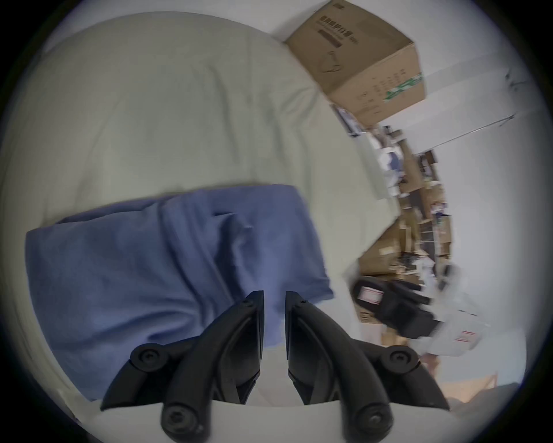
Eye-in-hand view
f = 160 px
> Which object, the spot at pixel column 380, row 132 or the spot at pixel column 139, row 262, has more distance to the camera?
The spot at pixel column 380, row 132
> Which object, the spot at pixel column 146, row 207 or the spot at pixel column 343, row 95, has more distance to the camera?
The spot at pixel column 343, row 95
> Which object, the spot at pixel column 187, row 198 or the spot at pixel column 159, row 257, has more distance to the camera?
The spot at pixel column 187, row 198
